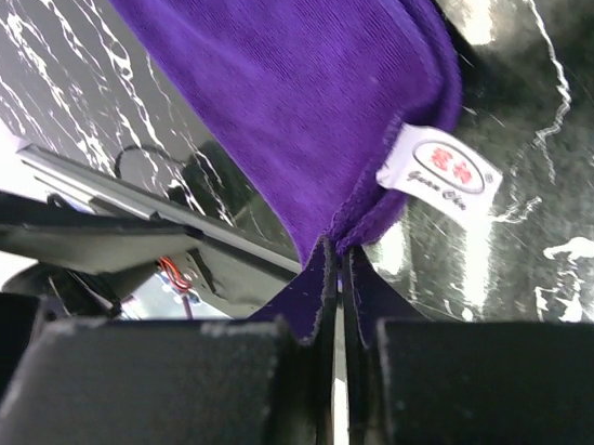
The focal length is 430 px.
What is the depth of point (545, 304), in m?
0.189
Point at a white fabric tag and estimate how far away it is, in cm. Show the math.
Position in the image: (431, 166)
Endpoints: (393, 149), (492, 199)
Apparent size = sqrt((492 - 393)^2 + (199 - 149)^2) = 111 px
True size: about 3.6 cm
Depth = focal length * true size / apparent size = 430 * 3.6 / 111 = 13.9 cm
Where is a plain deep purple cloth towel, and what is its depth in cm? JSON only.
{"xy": [303, 49], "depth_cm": 17.3}
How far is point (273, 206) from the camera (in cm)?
25.3
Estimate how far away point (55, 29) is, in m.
0.301
